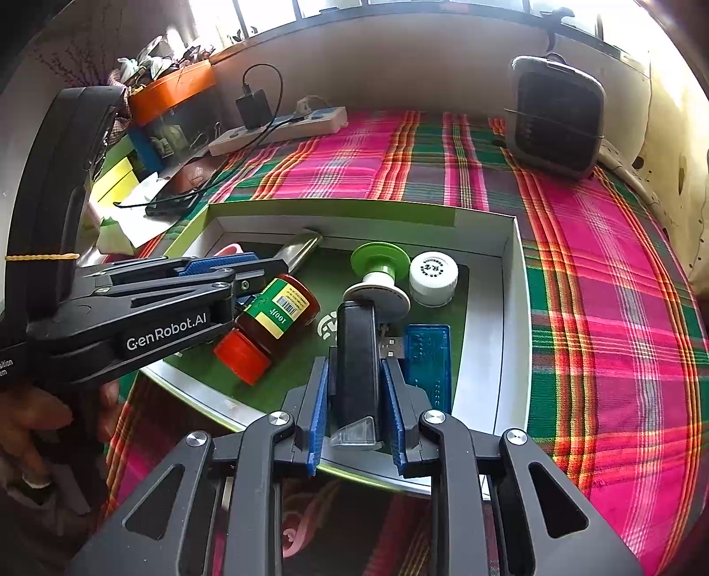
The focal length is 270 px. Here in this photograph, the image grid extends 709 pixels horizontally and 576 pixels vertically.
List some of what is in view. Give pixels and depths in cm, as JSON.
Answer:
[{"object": "bottle", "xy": [270, 326], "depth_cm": 12.9}, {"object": "black lighter", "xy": [356, 355], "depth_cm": 11.2}]

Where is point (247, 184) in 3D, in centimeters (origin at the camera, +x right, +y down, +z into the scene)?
(-12.2, -13.1, 28.3)

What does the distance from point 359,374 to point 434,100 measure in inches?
18.97

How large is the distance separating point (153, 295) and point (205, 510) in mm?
72

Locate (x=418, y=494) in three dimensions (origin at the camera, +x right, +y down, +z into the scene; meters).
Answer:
(0.022, 0.066, 0.072)

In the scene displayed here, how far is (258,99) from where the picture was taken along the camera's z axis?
352 mm

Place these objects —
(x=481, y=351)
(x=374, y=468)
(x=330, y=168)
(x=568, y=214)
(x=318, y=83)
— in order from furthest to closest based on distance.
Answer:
1. (x=318, y=83)
2. (x=330, y=168)
3. (x=568, y=214)
4. (x=481, y=351)
5. (x=374, y=468)

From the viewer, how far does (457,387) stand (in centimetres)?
12.2

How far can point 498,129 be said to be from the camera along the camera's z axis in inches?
12.24

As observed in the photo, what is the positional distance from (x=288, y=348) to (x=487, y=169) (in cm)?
25.9

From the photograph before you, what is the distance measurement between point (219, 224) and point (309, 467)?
229 mm

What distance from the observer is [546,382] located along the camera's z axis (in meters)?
0.113

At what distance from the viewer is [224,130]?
21.79 inches

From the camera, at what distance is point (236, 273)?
135mm

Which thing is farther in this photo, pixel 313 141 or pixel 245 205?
pixel 313 141

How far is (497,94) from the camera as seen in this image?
1.031 ft

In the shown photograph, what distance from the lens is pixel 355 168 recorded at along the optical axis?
26.5 centimetres

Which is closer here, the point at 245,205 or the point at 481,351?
the point at 481,351
